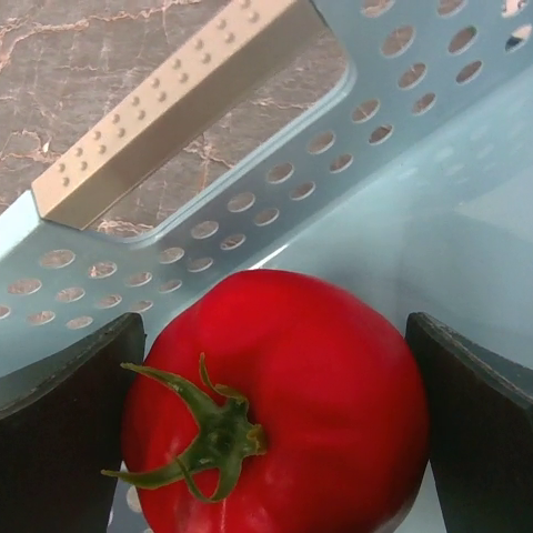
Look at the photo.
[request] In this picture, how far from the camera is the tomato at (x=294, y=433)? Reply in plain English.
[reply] The tomato at (x=294, y=433) sits about 9.2 centimetres away.
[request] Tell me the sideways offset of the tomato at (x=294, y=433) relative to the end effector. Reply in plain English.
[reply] Looks like 0.4 centimetres right.
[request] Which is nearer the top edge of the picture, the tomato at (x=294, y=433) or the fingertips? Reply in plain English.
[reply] The fingertips are closer to the top edge than the tomato at (x=294, y=433).
